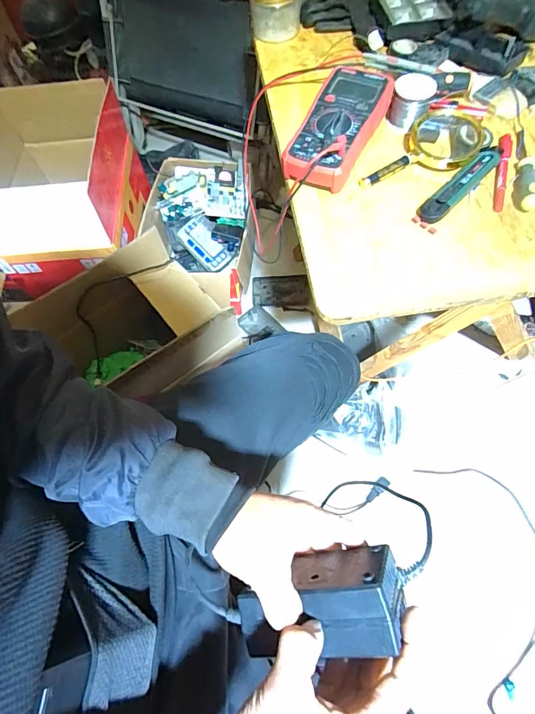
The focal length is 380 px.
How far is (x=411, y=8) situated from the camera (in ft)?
2.016

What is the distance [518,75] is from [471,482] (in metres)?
0.750

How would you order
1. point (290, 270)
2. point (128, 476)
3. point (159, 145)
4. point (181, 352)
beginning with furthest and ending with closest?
1. point (159, 145)
2. point (290, 270)
3. point (181, 352)
4. point (128, 476)

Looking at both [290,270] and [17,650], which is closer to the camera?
[17,650]

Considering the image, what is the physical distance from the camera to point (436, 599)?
2.537 ft

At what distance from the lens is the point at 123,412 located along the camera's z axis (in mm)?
325

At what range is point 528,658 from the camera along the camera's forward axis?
2.431 feet

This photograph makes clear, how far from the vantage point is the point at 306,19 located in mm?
668

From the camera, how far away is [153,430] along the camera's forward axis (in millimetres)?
320

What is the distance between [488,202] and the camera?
478 mm

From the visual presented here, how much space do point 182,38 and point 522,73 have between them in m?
0.852

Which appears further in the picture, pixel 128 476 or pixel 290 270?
pixel 290 270

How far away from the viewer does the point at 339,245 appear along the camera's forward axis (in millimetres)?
473

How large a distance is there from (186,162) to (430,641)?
49.25 inches

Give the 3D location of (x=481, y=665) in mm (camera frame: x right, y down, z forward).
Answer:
(394, 570, 704)

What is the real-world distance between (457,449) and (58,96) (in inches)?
48.17

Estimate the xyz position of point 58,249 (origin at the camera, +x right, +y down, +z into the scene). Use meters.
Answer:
(-0.454, -0.234, 0.831)

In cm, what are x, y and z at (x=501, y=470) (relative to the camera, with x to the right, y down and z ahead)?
(52.8, 25.7, 86.2)

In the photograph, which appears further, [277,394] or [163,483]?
[277,394]

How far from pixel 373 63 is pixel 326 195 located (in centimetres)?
21.6

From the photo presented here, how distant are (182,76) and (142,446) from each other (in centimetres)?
114.4

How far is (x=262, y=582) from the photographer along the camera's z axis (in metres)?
0.285

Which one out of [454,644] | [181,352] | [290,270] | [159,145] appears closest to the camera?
[181,352]
